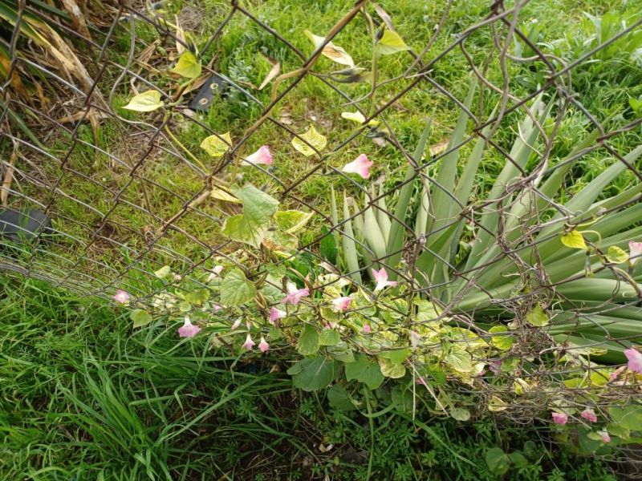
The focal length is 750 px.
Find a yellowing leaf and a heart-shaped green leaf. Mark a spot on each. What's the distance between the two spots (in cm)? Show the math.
Yellowing leaf: pixel (331, 50), depth ≈ 90.1 cm
Heart-shaped green leaf: pixel (145, 102), depth ≈ 98.7 cm
Gap across the image ≈ 24.8 cm
Depth gap = 98.7 - 90.1 = 8.6 cm
Total distance = √(gap across the image² + depth gap²) = √(24.8² + 8.6²) = 26.2 cm
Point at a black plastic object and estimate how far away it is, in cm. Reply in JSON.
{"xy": [209, 93], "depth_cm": 244.7}
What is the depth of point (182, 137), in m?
2.332
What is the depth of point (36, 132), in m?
2.372
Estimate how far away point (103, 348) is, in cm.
178.9
